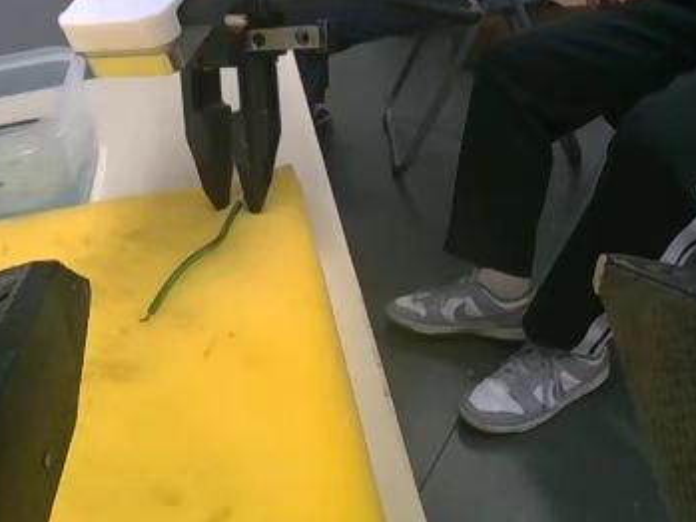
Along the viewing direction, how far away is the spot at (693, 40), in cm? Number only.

113.4

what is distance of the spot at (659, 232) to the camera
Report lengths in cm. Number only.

108.0

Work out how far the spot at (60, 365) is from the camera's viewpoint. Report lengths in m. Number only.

0.085

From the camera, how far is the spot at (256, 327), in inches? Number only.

11.6

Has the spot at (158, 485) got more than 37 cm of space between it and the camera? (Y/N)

N

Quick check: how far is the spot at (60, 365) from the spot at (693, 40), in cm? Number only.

121.0

